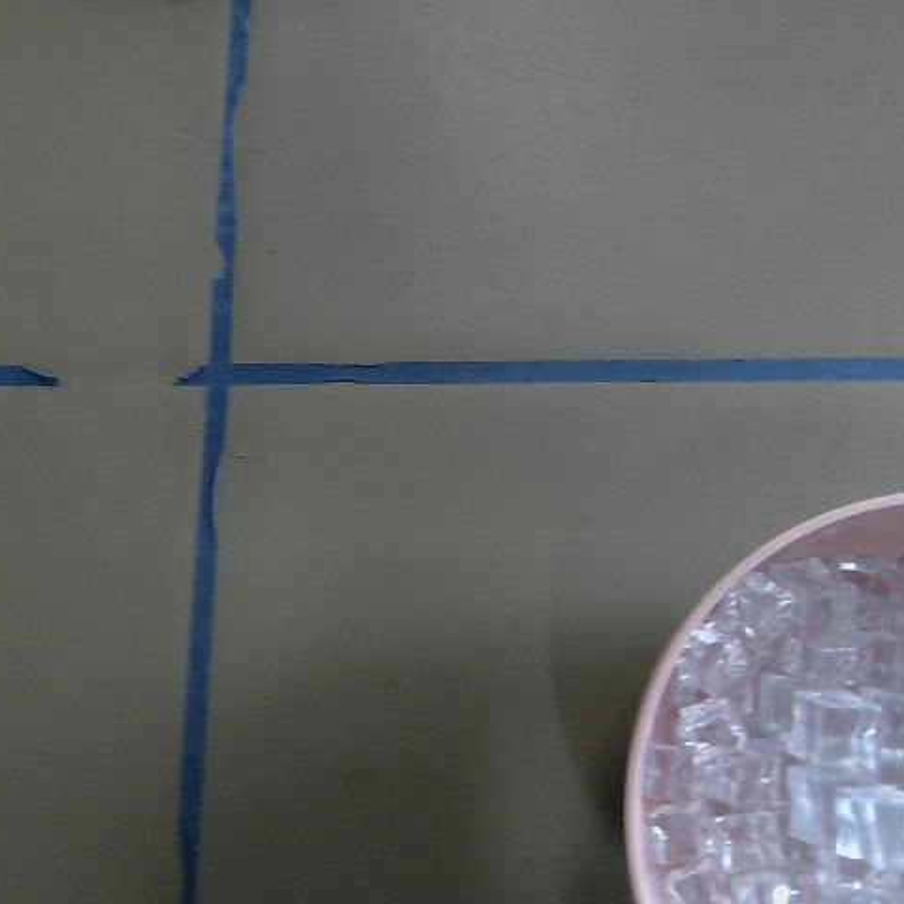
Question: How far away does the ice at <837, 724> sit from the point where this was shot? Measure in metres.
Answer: Depth: 0.301 meters.

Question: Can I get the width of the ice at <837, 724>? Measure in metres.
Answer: My estimate is 0.029 meters.

